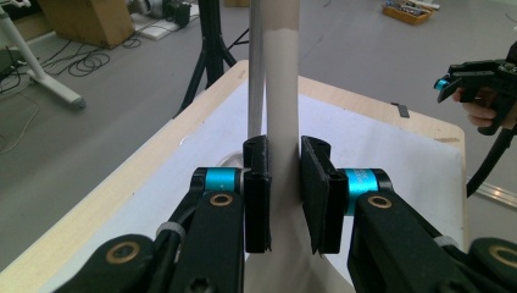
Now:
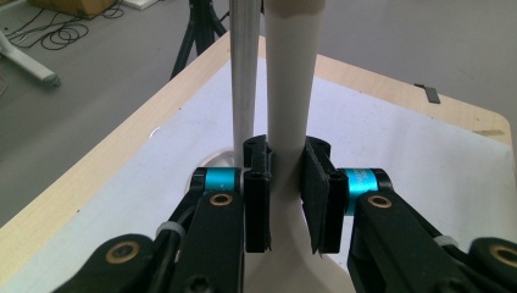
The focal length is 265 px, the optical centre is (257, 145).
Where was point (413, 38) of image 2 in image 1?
[405, 63]
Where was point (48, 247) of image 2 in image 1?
[114, 217]
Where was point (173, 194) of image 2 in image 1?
hidden
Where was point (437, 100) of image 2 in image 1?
[407, 115]
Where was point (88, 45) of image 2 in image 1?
[109, 72]
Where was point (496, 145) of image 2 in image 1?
[449, 149]
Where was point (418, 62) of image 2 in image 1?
[410, 85]
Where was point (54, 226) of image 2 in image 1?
[116, 204]
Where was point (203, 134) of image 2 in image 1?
[221, 141]
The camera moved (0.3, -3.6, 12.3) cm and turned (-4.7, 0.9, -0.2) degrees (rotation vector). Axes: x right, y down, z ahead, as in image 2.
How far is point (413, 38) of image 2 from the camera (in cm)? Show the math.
Same point in image 1: (405, 63)
Lens distortion: small
With the camera's turn undone = (405, 63) rotated by (4.7, -0.9, 0.2) degrees = (404, 40)
Parallax in x = 404 − 413 = -9 px, too small to triangulate
Depth by eye ≈ 182.6 cm
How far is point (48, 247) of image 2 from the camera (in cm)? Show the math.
Same point in image 1: (114, 217)
Lens distortion: small
With the camera's turn undone = (114, 217) rotated by (4.7, -0.9, 0.2) degrees = (111, 194)
Parallax in x = 111 − 48 = 63 px
Pixels from centre = 111 − 257 = -146 px
Depth = (focal length × move right − pixels from centre × move ahead) ÷ parallax = (265 × 0.3 − (-146) × 12.3) ÷ 63 = (79.5 − (-1795.8)) ÷ 63 = 1875.3 ÷ 63 = 29.8 cm
